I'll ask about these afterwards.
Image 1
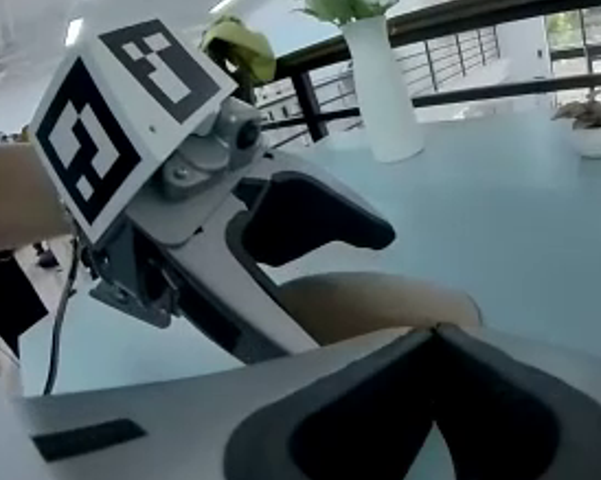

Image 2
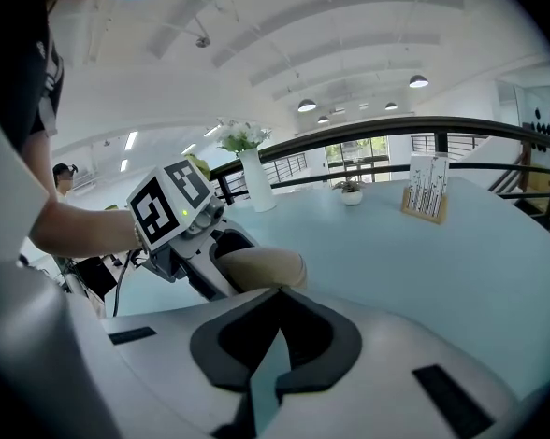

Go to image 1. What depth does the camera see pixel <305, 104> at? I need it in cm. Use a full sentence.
The distance from the camera to pixel <305, 104> is 113.7 cm.
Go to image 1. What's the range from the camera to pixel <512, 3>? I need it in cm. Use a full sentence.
The distance between the lens and pixel <512, 3> is 46.6 cm.
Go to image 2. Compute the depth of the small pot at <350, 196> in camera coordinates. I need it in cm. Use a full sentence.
Looking through the camera, the small pot at <350, 196> is about 36.5 cm away.
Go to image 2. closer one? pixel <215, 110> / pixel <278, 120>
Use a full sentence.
Of pixel <215, 110> and pixel <278, 120>, the camera is closer to pixel <215, 110>.
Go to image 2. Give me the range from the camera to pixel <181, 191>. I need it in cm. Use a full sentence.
Seen from the camera, pixel <181, 191> lies at a depth of 12.7 cm.
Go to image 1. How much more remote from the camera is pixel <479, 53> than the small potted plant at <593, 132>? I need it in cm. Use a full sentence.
The depth of pixel <479, 53> exceeds that of the small potted plant at <593, 132> by 419.9 cm.
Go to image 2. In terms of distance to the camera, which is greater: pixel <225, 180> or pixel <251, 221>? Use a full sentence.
Looking at pixel <225, 180> and pixel <251, 221>, the one further back is pixel <225, 180>.
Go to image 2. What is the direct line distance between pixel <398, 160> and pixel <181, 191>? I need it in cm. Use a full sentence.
The segment joining pixel <398, 160> and pixel <181, 191> has a length of 730.2 cm.
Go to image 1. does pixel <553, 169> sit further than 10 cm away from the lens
Yes.
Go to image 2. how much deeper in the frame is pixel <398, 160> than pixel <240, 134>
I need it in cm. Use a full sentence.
Seen from the camera, pixel <398, 160> lies further off than pixel <240, 134> by about 406.9 cm.
